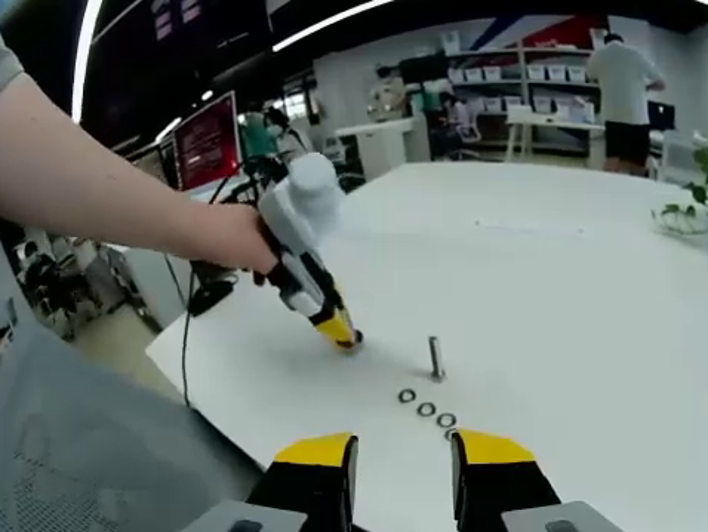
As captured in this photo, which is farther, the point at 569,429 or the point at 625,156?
the point at 625,156

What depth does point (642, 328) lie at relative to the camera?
0.27 meters

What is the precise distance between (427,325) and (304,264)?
0.19m

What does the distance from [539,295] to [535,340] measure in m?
0.09

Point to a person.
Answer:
(622, 82)

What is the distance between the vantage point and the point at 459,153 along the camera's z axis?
3833 millimetres

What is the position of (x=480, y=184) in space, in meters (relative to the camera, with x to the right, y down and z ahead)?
(0.367, -0.248, 0.854)

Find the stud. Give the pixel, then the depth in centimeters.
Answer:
(436, 356), 30.2 centimeters

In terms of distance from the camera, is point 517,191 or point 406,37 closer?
point 517,191

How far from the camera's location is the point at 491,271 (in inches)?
18.35

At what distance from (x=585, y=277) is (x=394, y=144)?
10.828 ft

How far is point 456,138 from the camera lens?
3.78m

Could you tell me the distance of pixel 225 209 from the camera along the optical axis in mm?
267

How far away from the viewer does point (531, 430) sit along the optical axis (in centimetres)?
22.9

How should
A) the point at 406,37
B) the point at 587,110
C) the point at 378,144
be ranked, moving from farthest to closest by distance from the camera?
1. the point at 406,37
2. the point at 378,144
3. the point at 587,110

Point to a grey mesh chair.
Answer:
(71, 489)

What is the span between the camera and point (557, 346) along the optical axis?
11.95 inches

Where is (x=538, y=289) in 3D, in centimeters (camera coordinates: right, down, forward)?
(26.7, 3.0, 40.0)

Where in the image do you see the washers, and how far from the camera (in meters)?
[427,409], 0.288 meters

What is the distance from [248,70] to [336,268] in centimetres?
188.1

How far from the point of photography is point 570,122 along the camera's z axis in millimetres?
2123
